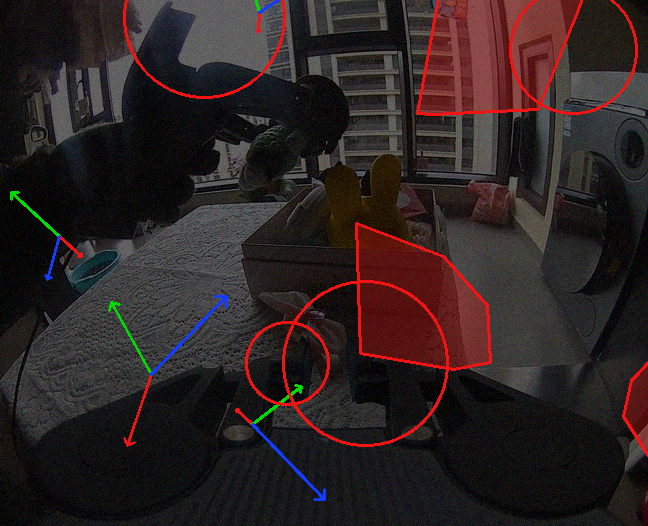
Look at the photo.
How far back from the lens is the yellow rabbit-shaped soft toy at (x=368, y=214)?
28.8 cm.
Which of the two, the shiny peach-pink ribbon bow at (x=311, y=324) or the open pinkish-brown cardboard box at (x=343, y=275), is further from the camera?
The open pinkish-brown cardboard box.
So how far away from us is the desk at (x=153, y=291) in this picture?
36.9 cm.
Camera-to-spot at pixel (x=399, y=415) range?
6.7 cm.
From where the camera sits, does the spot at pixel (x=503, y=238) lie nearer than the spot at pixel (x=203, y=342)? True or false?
False.
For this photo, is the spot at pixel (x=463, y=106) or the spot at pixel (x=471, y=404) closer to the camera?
The spot at pixel (x=471, y=404).
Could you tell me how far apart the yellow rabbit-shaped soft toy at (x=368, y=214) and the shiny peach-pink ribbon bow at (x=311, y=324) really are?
17.0 cm.
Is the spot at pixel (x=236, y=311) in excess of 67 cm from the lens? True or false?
False.
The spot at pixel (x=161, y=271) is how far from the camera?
41.3 cm.
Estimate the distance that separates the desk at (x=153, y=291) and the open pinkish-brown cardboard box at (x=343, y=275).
27.2 cm.
